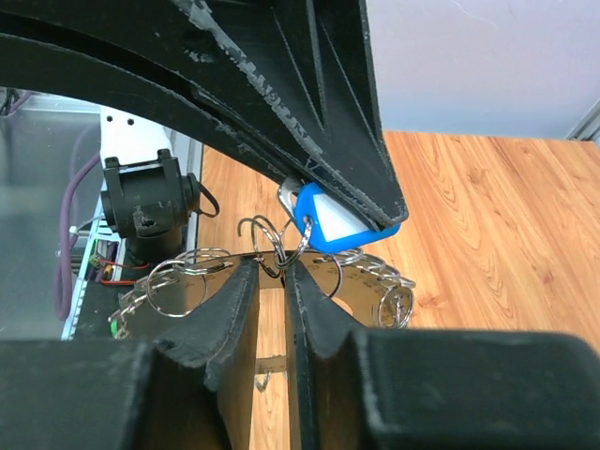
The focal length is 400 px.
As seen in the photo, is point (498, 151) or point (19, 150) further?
point (498, 151)

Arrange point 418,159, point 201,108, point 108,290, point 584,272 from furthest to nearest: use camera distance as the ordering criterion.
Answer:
point 418,159 → point 584,272 → point 108,290 → point 201,108

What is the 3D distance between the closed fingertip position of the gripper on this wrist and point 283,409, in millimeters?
298

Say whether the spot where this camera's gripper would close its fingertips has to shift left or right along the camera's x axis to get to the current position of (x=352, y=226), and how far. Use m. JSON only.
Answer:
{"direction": "right", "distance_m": 0.033}

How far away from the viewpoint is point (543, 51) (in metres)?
0.669

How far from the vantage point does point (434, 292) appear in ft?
1.680

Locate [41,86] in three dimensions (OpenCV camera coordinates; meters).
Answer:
(-0.066, -0.035, 0.097)

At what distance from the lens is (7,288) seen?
1.373 ft

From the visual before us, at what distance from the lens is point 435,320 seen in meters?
0.488

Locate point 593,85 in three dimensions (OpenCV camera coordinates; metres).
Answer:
(0.512, -0.244, 0.734)

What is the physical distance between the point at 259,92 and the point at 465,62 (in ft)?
2.210

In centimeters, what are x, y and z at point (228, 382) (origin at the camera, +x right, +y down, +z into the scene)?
(-1.2, 2.6, 6.6)

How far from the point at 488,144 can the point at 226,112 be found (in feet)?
2.338

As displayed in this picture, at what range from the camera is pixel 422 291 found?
0.510m

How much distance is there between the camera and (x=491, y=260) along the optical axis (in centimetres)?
55.9

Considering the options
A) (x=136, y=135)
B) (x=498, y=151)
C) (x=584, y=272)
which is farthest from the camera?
(x=498, y=151)

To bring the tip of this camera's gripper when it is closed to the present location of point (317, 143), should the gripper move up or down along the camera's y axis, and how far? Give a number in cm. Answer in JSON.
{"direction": "up", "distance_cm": 4.0}

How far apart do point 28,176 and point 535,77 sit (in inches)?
31.92

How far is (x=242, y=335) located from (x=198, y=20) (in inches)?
2.72

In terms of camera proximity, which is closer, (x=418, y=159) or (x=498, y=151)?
(x=418, y=159)

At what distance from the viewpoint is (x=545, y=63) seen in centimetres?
68.6

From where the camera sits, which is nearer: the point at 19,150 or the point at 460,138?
the point at 19,150

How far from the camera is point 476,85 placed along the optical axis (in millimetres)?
706

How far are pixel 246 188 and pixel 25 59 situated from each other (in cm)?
48.0

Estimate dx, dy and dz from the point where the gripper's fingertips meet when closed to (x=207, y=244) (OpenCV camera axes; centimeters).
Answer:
(-10.0, 0.7, 35.2)

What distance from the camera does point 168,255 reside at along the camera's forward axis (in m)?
0.446

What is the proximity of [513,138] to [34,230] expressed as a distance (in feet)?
2.538
